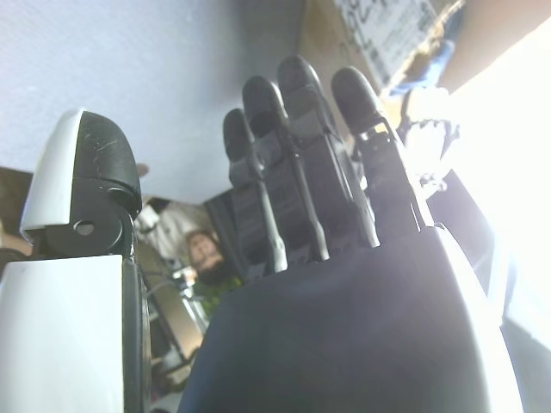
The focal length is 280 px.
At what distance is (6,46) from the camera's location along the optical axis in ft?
0.595

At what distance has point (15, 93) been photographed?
0.218 meters

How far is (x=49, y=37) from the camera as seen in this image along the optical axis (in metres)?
0.191

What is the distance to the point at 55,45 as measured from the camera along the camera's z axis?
0.199 m

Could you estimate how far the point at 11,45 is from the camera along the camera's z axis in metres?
0.182

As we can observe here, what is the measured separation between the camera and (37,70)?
0.211m
